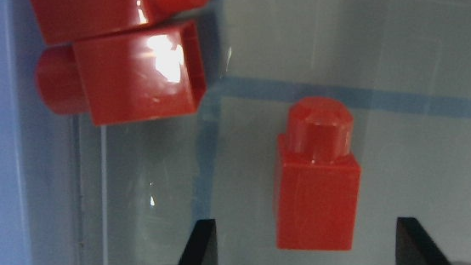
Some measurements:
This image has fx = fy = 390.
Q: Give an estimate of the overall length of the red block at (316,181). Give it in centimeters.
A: About 6 cm, I think.
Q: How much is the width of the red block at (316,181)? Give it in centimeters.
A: That'd be about 3 cm.
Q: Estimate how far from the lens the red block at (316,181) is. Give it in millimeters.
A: 150 mm or so.
